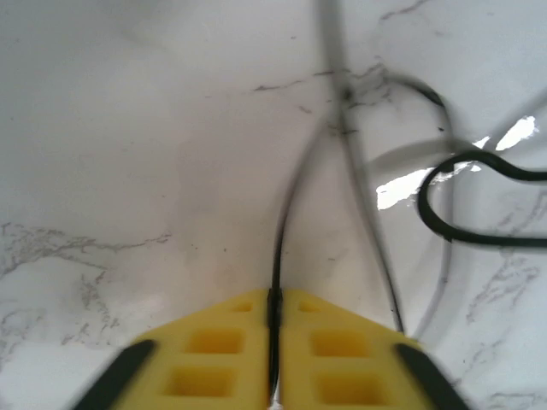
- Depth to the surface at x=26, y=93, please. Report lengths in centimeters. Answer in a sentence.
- The camera sees the surface at x=26, y=93 at a depth of 7.0 cm.
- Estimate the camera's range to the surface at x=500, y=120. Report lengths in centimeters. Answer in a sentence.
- In this image, the depth of the surface at x=500, y=120 is roughly 7.0 cm.
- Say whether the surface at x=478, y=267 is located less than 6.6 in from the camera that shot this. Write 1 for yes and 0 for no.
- 1
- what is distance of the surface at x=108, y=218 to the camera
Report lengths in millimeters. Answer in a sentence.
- In this image, the depth of the surface at x=108, y=218 is roughly 81 mm.
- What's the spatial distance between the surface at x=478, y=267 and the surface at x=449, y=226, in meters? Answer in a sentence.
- The vector from the surface at x=478, y=267 to the surface at x=449, y=226 has a length of 0.015 m.
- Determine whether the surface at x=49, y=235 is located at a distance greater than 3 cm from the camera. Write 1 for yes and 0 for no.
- 1
